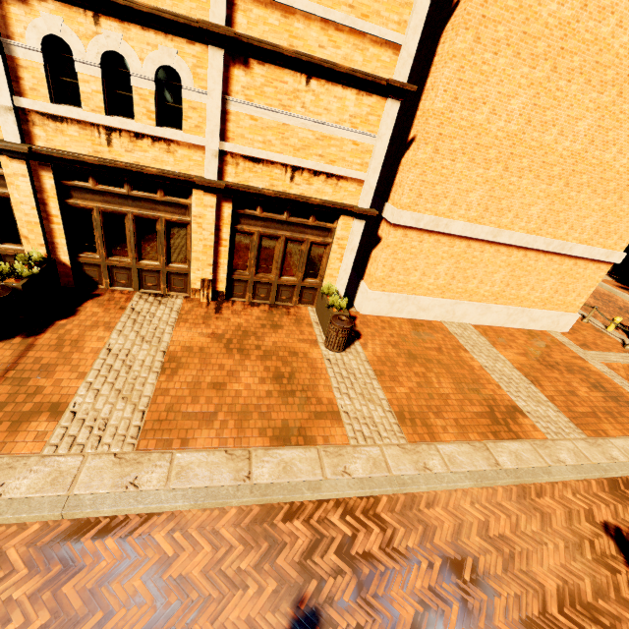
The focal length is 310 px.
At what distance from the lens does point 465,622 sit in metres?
4.21

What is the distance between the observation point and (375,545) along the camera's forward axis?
4770 mm

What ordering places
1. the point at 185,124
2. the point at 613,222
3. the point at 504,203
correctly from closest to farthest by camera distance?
the point at 185,124 < the point at 504,203 < the point at 613,222

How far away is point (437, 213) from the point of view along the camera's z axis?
30.5ft

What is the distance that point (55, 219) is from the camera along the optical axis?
755 centimetres

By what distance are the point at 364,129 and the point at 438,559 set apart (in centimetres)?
880

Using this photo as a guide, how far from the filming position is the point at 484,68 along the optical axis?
750 centimetres

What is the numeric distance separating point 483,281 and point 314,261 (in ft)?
19.8

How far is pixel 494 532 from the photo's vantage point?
5.35m

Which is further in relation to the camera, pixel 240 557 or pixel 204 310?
pixel 204 310

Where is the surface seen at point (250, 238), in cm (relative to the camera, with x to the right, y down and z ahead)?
(-183, -216, 893)

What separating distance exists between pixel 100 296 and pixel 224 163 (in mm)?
4811

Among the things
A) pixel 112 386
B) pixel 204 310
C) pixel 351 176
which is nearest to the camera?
pixel 112 386

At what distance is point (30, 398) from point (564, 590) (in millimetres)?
9218

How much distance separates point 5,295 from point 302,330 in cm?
649

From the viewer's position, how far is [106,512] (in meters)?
4.32

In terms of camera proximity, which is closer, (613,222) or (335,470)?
(335,470)

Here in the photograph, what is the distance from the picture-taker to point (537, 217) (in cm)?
999

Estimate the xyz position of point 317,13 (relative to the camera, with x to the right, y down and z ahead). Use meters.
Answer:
(0.07, -6.07, 6.34)

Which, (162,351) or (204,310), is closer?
(162,351)

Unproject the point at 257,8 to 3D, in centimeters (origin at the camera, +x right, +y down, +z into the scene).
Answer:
(-111, -604, 620)

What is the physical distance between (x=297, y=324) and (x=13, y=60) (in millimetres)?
8023

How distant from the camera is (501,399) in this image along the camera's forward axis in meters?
8.32
